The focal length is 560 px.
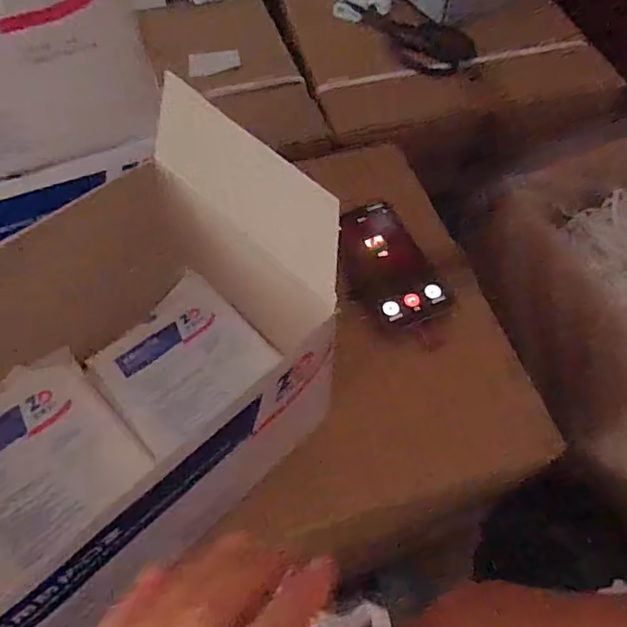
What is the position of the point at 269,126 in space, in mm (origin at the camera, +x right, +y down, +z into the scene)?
(-54, -231, 688)

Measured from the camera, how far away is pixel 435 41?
77.1cm

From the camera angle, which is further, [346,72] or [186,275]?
[346,72]

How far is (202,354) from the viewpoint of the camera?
502 millimetres

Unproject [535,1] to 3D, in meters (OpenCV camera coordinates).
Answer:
(0.337, -0.474, 0.831)

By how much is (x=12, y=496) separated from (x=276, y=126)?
19.12 inches

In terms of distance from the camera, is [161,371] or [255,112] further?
[255,112]

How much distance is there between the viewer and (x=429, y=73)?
29.63 inches

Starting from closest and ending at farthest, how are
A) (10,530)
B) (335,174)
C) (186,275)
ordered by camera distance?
(10,530), (186,275), (335,174)

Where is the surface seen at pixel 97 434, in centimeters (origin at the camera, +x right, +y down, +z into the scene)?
(-16.8, 9.4, 44.6)

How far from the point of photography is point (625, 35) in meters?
0.788

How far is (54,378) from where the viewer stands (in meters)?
0.466

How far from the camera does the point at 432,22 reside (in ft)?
2.631

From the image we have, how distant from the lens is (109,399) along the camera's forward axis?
0.481 meters

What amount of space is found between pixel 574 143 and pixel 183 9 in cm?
61.2

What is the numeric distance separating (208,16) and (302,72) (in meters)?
0.243

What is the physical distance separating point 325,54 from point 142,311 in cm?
48.4

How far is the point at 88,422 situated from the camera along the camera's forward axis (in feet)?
1.473

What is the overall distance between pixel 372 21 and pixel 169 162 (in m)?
0.551

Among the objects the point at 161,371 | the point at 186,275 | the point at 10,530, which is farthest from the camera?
the point at 186,275

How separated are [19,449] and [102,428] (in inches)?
2.29

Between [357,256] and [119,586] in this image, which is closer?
[119,586]

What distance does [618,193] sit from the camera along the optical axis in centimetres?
73.4
